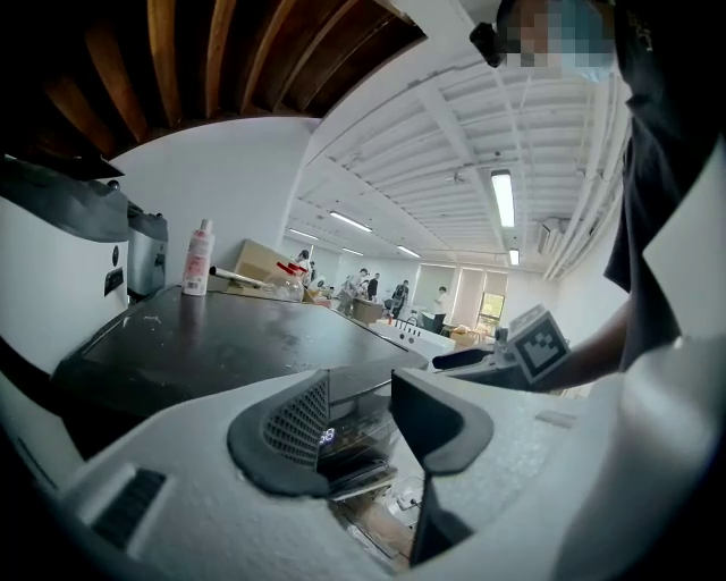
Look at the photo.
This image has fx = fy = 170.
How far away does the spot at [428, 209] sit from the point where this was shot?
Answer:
119.6 in.
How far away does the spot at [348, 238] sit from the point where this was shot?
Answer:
203.7 in.
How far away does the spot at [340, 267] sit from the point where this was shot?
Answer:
209.0 in.
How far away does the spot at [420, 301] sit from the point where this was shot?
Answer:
188.7 in.
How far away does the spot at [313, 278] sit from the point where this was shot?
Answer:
153.1 in.
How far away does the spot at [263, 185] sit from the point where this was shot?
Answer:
49.4 in.
